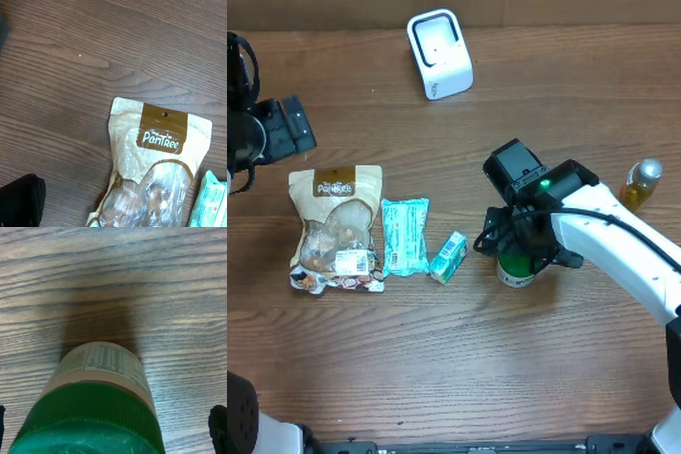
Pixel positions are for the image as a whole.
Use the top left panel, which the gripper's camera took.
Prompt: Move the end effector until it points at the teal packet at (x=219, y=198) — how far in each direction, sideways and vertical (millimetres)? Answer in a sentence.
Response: To center the teal packet at (x=219, y=198) on the tool axis, the gripper moves 112 mm right and 162 mm down.

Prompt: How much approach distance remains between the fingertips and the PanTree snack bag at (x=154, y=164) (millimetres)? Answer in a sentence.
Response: Only counting the approach direction, the PanTree snack bag at (x=154, y=164) is forward of the fingertip plane by 152 mm.

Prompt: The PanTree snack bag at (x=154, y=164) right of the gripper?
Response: yes

